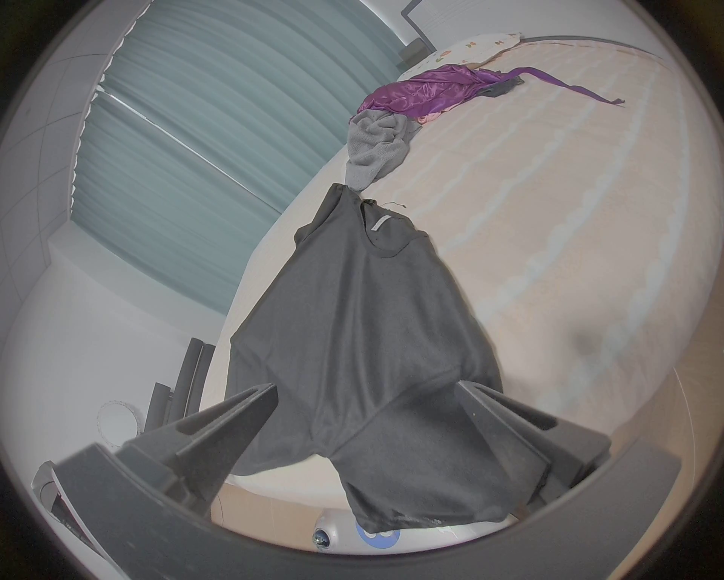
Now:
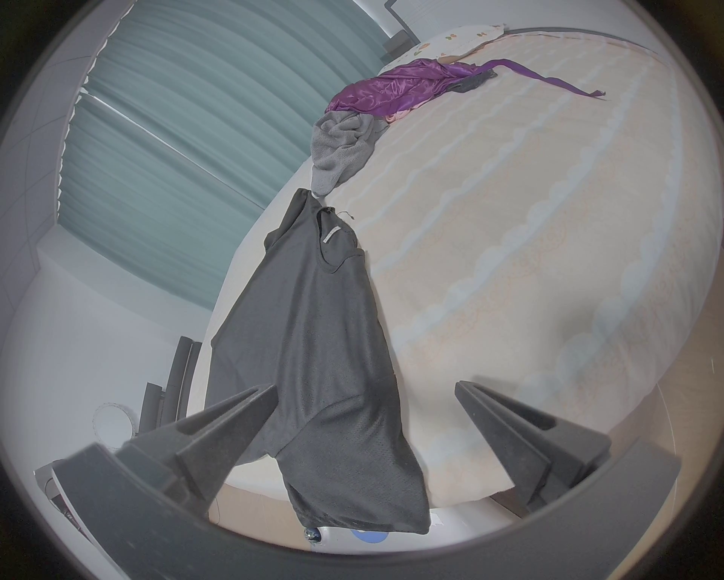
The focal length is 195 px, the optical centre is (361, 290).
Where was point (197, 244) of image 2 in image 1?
[212, 245]
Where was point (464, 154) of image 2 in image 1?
[512, 150]
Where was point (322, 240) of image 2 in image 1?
[370, 229]
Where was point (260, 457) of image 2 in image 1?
[306, 457]
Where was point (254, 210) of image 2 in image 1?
[271, 214]
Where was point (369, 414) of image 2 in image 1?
hidden
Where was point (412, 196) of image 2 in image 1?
[468, 186]
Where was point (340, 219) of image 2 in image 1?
[386, 209]
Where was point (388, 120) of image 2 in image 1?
[420, 122]
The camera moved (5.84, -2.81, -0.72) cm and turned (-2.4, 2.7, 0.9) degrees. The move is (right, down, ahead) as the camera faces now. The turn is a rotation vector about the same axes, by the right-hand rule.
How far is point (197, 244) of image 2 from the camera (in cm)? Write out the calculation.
Match in image 1: (212, 245)
Lens distortion: too large to triangulate
Depth by eye ≈ 158.8 cm
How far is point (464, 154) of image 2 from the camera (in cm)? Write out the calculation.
Match in image 1: (512, 150)
Lens distortion: too large to triangulate
Depth by eye ≈ 17.9 cm
